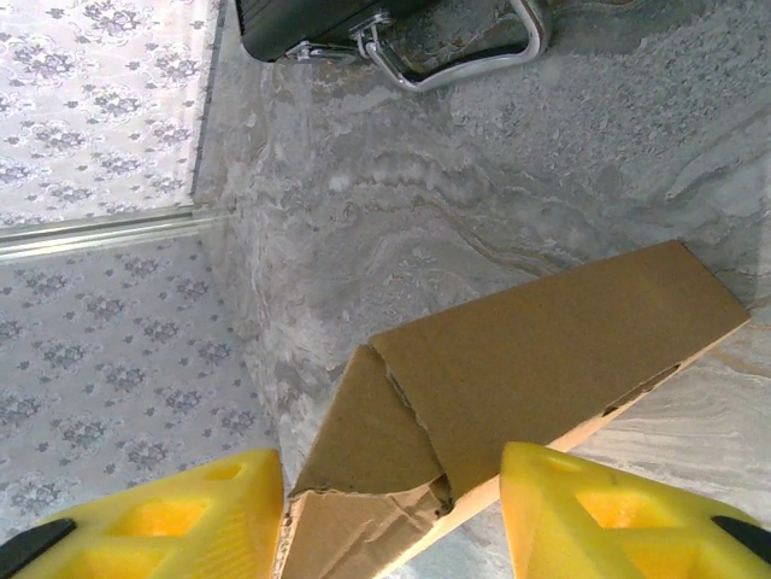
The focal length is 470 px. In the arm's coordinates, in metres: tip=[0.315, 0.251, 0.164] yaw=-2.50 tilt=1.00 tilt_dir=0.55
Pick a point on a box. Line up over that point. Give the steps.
Box: at (539, 361)
Going straight down, the gripper lands at: (405, 462)
Gap right in the image ≈ -0.004 m
Gap up in the image ≈ 0.007 m
Image right, in the arm's axes = (cos(yaw), sin(yaw)) = (cos(-2.50), sin(-2.50)) = (-0.801, -0.598)
Image up, in the arm's axes = (-sin(yaw), cos(yaw)) = (0.598, -0.801)
Move = gap right × image right + gap up × image up = -0.004 × (-0.801, -0.598) + 0.007 × (0.598, -0.801) = (0.007, -0.003) m
Goal = tip + move = (0.315, 0.251) + (0.007, -0.003) = (0.322, 0.248) m
Distance to move = √(0.007² + (-0.003)²) = 0.008 m
Lined up to begin with (within 0.02 m)? 0.008 < 0.02, so yes
